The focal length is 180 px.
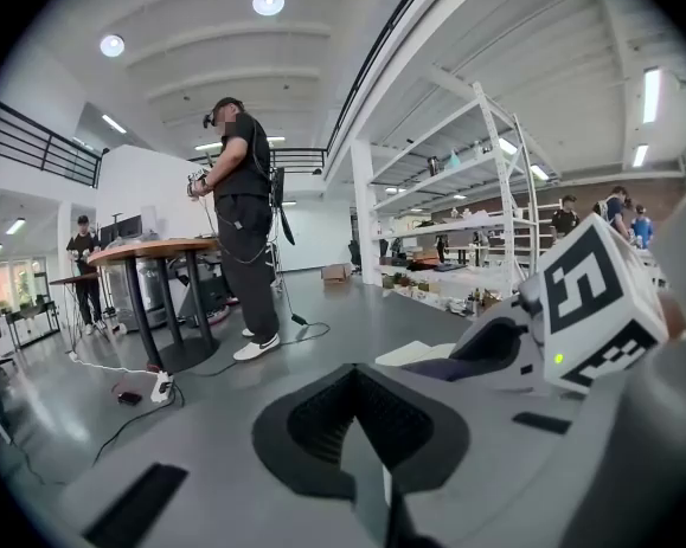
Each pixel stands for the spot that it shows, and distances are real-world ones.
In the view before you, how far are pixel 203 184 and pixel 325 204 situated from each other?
17.009 feet

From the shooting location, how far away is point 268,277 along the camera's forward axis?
1058mm

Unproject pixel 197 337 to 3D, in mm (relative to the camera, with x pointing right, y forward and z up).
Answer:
(-1270, 1271, -551)

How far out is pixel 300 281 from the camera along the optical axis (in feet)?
12.41

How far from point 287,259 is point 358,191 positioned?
11.808 ft

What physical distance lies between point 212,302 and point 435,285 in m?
2.86

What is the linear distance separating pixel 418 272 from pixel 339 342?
1.07m

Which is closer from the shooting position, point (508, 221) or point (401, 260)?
point (508, 221)

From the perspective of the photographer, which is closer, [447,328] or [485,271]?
[447,328]

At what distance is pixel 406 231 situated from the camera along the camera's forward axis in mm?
1853

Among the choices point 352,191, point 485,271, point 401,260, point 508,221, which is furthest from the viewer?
point 352,191

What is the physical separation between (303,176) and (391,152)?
2559 mm

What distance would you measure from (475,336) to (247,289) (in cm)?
105.0

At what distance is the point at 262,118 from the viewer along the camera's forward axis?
4.78 meters

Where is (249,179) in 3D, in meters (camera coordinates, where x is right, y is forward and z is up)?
(-0.532, 0.885, 0.535)

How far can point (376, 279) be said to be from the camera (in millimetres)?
2739

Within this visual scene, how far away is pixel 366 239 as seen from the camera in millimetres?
2650

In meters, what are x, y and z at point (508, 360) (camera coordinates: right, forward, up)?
(0.144, 0.111, -0.076)

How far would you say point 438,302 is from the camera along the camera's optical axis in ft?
5.96

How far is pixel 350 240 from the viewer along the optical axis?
596.7cm

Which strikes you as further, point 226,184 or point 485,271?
point 485,271

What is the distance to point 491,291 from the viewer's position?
1286 mm

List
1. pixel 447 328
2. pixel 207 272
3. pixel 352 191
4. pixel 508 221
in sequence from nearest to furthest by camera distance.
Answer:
pixel 508 221, pixel 447 328, pixel 207 272, pixel 352 191
